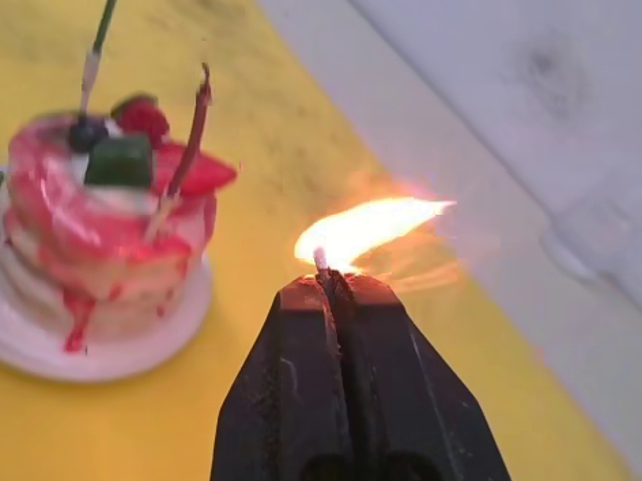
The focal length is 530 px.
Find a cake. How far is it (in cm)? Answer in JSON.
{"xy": [102, 216], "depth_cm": 17.7}
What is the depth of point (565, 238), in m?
0.558
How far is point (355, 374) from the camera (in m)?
0.070
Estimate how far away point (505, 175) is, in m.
0.647
